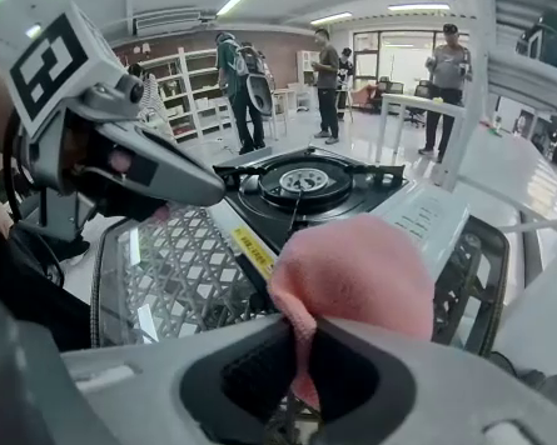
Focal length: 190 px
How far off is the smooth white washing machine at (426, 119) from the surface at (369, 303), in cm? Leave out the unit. can't see any smooth white washing machine
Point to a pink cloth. (348, 265)
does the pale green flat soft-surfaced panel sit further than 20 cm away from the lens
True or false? pale green flat soft-surfaced panel not found
